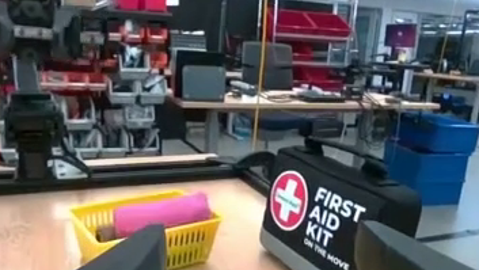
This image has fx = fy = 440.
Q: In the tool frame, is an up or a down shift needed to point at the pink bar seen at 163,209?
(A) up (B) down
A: (B)
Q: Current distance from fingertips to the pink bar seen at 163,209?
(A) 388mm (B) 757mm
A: (A)
